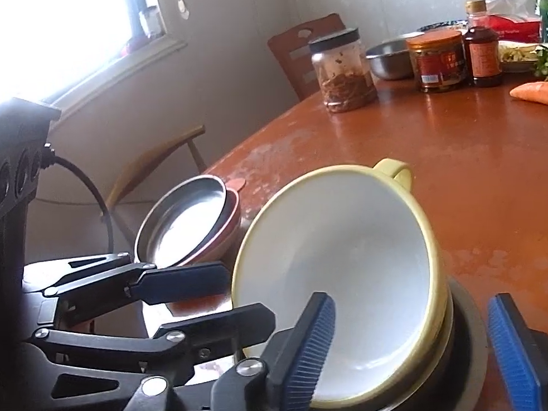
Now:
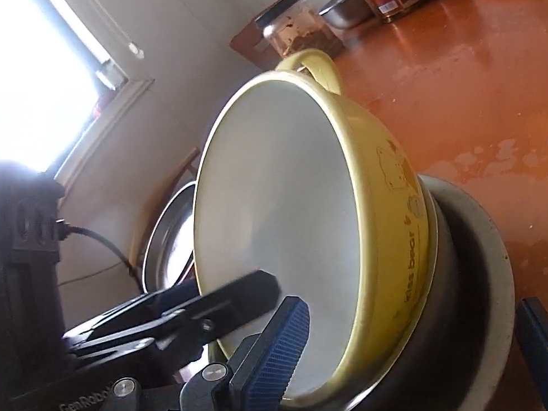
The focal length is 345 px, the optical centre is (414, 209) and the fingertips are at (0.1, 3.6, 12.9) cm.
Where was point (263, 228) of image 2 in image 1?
[299, 265]
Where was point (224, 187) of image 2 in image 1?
[283, 221]
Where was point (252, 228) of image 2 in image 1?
[291, 262]
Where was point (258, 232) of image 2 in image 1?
[295, 267]
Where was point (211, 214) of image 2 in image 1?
[261, 240]
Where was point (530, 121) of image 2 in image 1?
[524, 240]
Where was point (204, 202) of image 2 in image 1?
[259, 229]
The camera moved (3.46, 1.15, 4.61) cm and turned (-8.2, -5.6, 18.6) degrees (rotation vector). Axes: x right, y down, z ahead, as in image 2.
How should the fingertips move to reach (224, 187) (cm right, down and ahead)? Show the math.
Match in image 1: (283, 221)
Lens distortion: too large to triangulate
Estimated depth: about 14.0 cm
Right of the camera: about -8.6 cm
Down from the camera: about -1.0 cm
From the fingertips = (right, down, depth) - fingertips = (-8.6, -1.0, 14.0) - (0.1, 3.6, 12.9) = (-8.7, -4.6, 1.1) cm
Would closing now pinch that exact spot? no
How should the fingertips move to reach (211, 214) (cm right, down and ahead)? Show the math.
Match in image 1: (261, 240)
Lens distortion: too large to triangulate
Estimated depth: about 14.2 cm
Right of the camera: about -9.5 cm
Down from the camera: about 0.2 cm
From the fingertips = (right, down, depth) - fingertips = (-9.5, 0.2, 14.2) - (0.1, 3.6, 12.9) = (-9.6, -3.4, 1.3) cm
Would closing now pinch that exact spot? no
